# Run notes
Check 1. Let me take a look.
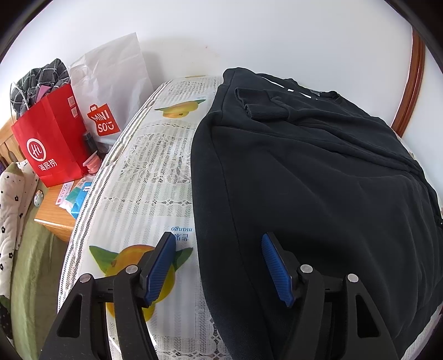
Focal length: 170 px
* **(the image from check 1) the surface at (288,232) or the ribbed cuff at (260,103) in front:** the surface at (288,232)
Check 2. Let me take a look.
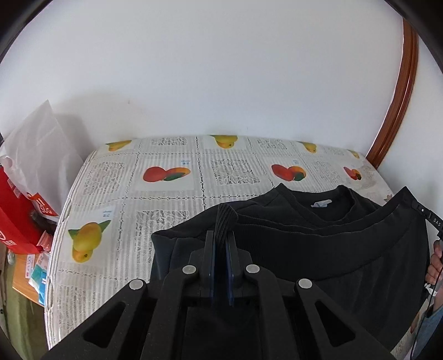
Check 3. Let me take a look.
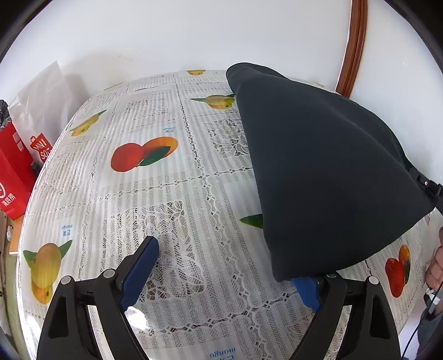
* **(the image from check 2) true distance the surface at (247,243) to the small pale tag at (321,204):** 183 mm
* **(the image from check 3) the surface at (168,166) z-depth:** 167 mm
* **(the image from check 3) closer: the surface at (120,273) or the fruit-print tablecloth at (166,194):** the surface at (120,273)
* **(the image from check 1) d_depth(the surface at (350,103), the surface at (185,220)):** 216 mm
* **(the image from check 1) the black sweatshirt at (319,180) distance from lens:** 140 mm
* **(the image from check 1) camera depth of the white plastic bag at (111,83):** 283 mm
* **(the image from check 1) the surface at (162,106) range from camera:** 262 mm
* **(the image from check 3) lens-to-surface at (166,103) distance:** 257 mm
